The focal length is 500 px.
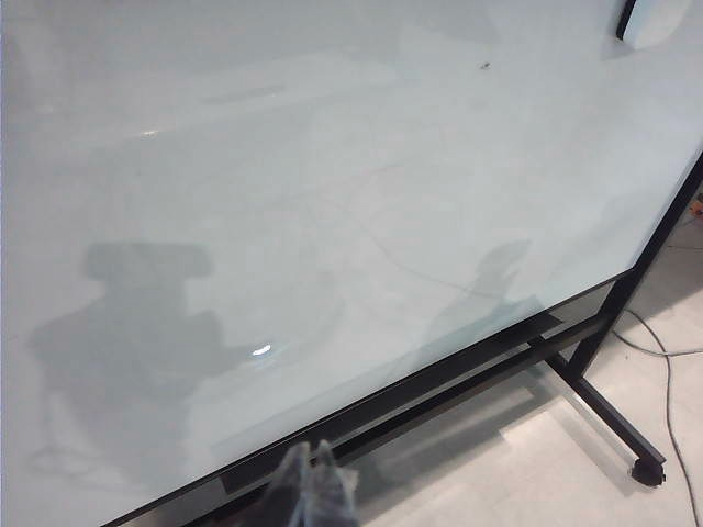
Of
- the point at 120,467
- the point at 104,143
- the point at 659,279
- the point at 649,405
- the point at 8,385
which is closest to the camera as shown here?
the point at 104,143

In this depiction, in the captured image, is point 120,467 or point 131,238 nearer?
point 131,238

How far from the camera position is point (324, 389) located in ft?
1.997

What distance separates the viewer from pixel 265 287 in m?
0.453

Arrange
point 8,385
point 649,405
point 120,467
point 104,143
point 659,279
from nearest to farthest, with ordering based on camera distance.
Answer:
point 104,143, point 8,385, point 120,467, point 649,405, point 659,279

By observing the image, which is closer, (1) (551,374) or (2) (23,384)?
(2) (23,384)

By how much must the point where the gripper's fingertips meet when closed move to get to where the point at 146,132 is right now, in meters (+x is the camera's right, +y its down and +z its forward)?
(-0.127, -0.123, 0.225)

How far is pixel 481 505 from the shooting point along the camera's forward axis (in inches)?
44.68

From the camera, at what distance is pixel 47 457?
0.427 meters

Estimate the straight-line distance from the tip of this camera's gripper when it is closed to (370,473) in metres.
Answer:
1.168

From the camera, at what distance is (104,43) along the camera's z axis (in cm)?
27.9

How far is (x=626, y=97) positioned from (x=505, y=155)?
7.29 inches

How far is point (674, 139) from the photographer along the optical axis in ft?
2.367

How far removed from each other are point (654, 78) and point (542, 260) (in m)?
0.265

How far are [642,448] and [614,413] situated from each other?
9.4 centimetres

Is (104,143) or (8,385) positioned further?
(8,385)

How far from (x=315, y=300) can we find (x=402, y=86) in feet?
0.720

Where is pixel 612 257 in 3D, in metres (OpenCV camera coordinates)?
(0.433, -0.013, 0.863)

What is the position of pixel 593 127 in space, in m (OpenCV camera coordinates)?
(0.273, -0.161, 0.588)

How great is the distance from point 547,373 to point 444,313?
88.1 cm

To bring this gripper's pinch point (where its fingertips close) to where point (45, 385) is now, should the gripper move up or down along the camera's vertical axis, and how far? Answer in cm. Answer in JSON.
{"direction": "down", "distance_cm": 5.6}

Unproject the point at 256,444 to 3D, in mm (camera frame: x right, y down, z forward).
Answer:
(-124, 214, 596)

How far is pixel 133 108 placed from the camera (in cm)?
30.7

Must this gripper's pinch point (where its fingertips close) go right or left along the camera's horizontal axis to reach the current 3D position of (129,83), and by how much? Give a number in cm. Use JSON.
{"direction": "left", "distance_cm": 12.8}

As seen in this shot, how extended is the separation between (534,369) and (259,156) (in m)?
1.235

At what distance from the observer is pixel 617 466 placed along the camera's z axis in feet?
4.024

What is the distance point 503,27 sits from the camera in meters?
0.426
